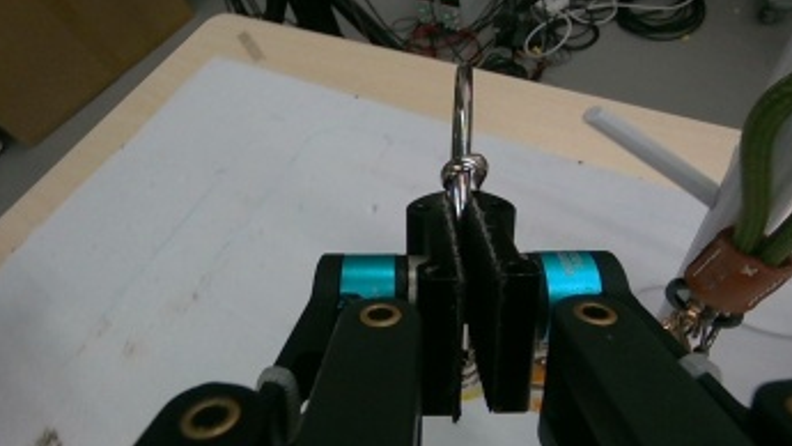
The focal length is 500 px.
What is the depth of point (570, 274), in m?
0.083
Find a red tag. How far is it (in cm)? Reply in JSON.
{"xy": [733, 279], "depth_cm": 15.9}
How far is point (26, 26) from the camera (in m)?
1.401
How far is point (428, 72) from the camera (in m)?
0.451
